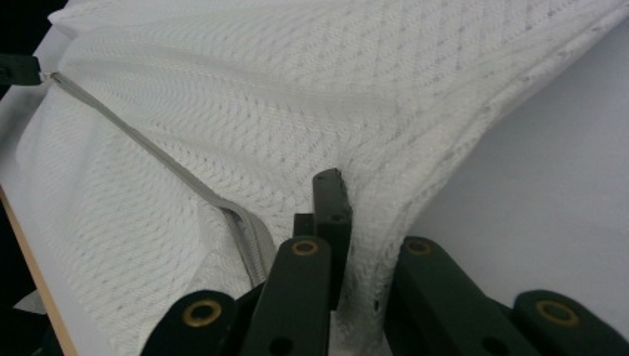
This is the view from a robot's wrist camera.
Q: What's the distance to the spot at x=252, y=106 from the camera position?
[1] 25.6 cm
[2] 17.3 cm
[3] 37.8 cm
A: 2
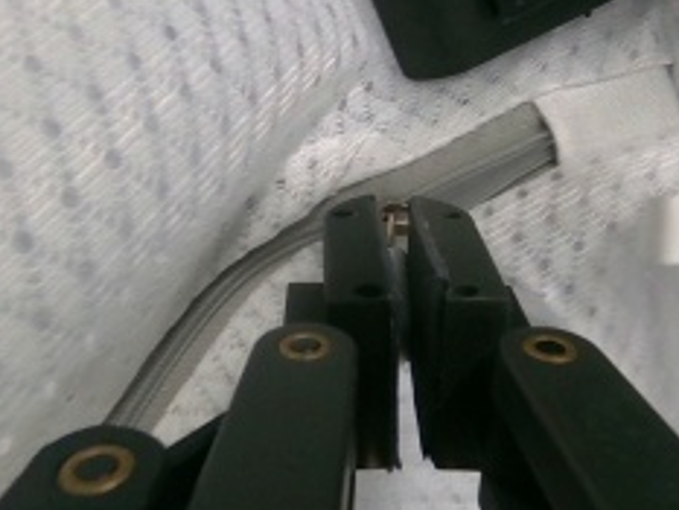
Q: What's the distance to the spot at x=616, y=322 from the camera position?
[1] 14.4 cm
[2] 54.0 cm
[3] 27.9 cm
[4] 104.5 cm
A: 1
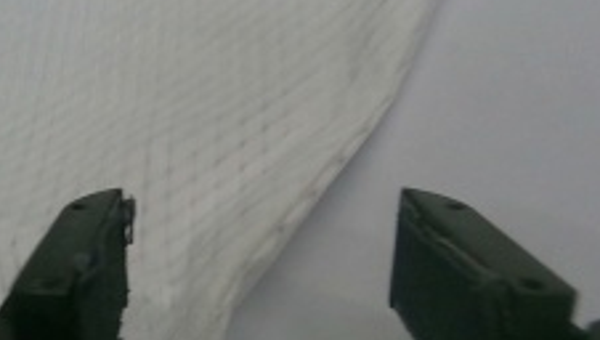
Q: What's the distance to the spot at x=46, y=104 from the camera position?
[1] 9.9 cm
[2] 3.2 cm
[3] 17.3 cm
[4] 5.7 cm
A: 3
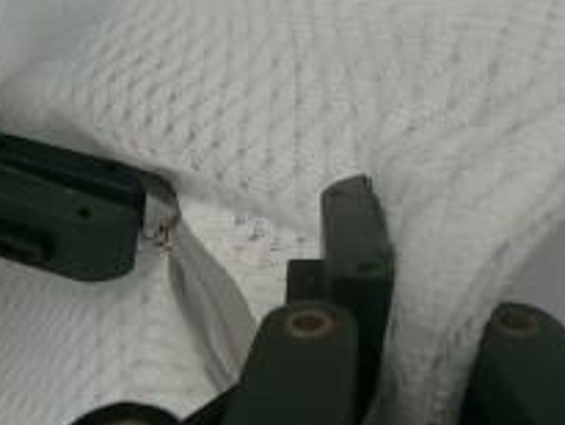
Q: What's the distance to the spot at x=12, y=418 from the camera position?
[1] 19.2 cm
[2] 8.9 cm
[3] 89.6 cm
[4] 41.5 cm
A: 1
